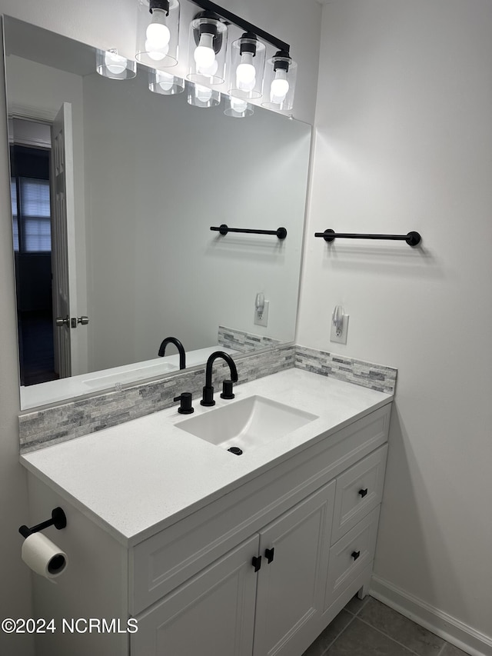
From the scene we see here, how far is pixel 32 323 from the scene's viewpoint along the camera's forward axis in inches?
51.5

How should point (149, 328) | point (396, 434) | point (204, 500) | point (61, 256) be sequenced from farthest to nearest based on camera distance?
1. point (396, 434)
2. point (149, 328)
3. point (61, 256)
4. point (204, 500)

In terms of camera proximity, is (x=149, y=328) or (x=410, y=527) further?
(x=410, y=527)

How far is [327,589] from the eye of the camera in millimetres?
1764

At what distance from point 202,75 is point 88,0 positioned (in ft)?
1.34

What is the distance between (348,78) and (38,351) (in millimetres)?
1615

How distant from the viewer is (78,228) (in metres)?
1.39

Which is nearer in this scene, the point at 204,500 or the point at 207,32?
the point at 204,500

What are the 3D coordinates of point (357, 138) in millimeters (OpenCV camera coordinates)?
(459, -784, 1955)

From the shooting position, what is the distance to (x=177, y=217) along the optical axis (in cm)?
170

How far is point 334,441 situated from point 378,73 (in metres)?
1.43

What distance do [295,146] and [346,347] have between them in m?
0.91

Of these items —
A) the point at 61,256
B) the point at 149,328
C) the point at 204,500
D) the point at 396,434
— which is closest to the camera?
the point at 204,500

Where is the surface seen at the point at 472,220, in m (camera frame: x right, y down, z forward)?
(0.81, -0.39, 1.70)

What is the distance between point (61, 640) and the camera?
4.34ft

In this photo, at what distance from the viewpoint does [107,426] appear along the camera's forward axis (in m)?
1.48

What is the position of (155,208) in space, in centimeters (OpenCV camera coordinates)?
(-31, -41, 162)

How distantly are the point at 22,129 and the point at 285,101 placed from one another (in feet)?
3.28

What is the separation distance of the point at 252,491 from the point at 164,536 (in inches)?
12.0

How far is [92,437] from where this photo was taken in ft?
4.63

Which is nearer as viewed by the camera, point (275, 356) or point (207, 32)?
point (207, 32)

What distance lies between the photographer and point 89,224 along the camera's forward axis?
1.41m

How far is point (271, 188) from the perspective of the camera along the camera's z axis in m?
2.04
